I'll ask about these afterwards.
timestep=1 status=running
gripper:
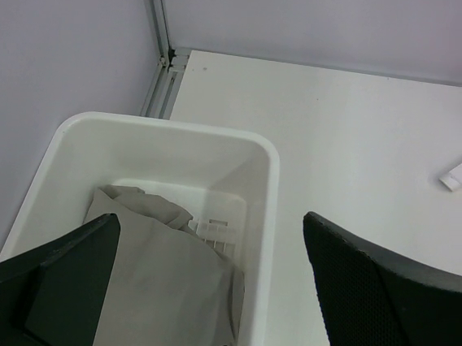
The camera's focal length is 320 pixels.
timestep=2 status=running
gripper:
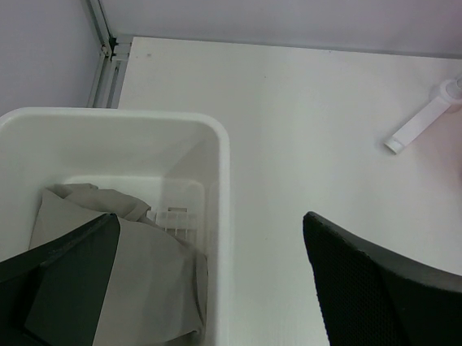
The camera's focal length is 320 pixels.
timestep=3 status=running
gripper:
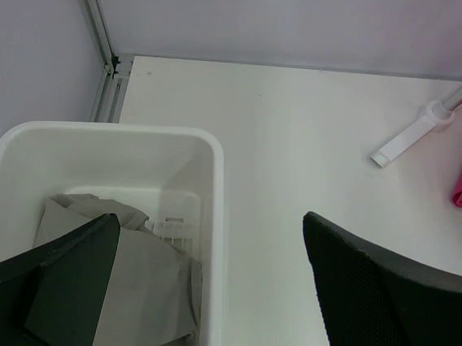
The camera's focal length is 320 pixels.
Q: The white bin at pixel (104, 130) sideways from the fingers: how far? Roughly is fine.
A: Left by 0.13 metres
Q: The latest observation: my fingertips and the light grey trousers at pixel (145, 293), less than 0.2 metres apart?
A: No
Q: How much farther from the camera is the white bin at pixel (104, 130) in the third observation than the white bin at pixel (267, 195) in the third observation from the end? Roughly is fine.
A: 0.05 metres
